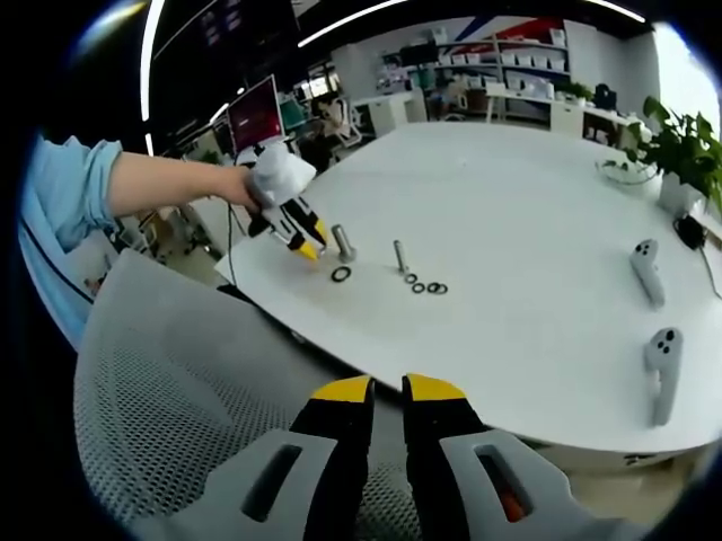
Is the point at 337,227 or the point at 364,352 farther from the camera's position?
the point at 337,227

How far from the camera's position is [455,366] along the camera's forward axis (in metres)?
0.24

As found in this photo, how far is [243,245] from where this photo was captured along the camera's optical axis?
597 mm

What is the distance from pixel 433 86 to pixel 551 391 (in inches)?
187.06

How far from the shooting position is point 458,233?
39.9 centimetres

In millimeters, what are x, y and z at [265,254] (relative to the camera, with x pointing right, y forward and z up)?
(-258, 521, 42)

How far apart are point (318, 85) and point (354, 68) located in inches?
34.87

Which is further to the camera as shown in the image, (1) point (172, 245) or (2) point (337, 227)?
(1) point (172, 245)

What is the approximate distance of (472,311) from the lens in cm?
28.7

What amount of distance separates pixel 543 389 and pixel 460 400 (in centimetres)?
20.0

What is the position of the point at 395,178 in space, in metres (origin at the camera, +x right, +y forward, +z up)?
(0.056, 0.622, 0.257)

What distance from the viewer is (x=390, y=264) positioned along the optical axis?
38.8 centimetres

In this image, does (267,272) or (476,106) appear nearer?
(267,272)

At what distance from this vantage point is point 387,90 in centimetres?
393.1

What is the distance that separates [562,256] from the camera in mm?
301

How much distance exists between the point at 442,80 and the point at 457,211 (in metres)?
4.75

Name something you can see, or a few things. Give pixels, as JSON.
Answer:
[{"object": "mesh chair", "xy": [192, 406]}]

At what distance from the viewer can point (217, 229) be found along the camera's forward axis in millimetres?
1770
